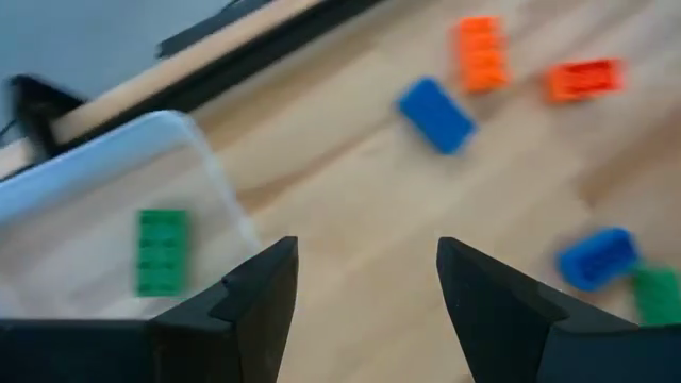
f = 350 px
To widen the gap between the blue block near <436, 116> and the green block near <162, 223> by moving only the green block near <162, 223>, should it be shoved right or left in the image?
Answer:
left
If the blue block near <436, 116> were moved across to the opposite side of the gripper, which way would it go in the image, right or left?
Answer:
left
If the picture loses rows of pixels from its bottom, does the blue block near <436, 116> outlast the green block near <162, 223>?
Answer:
yes
